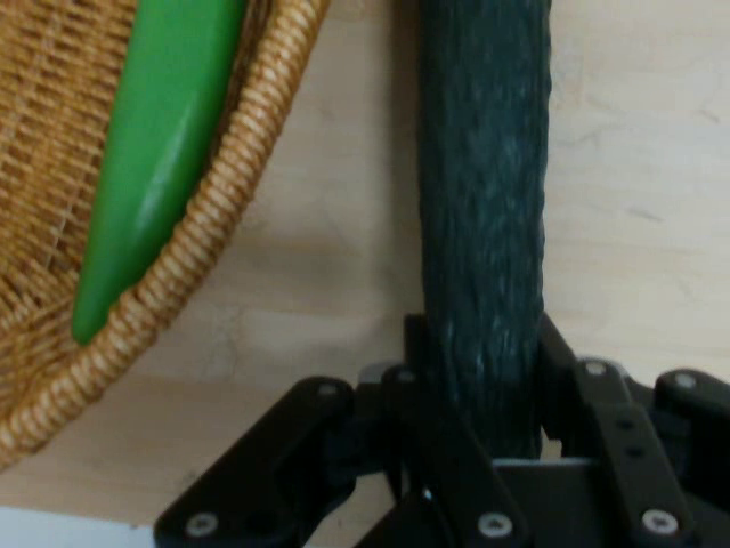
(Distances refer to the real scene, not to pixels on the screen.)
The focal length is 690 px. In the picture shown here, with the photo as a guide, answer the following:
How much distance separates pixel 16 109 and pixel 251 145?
0.119 m

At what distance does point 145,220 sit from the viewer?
0.186 meters

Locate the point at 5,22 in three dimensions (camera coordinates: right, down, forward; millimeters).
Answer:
(-119, -83, 230)

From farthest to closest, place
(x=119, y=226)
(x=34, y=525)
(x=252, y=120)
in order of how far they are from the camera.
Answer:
(x=34, y=525)
(x=119, y=226)
(x=252, y=120)

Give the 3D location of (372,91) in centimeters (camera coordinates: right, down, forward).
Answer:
(0.2, -5.9, 22.7)

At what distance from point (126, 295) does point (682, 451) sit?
0.119m

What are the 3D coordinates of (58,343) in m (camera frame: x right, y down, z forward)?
(-0.094, 0.021, 0.213)

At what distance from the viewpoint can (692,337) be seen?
0.214m

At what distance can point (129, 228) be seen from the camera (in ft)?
0.608

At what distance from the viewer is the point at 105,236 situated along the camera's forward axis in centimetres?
18.6

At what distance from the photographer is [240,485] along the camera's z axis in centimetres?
11.2

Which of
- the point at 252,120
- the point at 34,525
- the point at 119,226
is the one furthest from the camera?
the point at 34,525

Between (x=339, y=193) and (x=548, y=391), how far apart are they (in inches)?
3.82

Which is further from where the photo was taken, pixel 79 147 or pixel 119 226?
pixel 79 147

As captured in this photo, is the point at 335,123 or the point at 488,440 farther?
the point at 335,123

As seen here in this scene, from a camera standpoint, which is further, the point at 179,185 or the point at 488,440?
the point at 179,185

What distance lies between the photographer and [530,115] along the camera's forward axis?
16.7 centimetres

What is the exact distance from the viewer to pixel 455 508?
0.321 ft

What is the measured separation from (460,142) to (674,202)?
0.091m

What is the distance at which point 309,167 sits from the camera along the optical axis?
0.225 m

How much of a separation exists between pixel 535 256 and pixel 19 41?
18.2 centimetres

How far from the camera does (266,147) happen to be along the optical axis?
15.3 cm
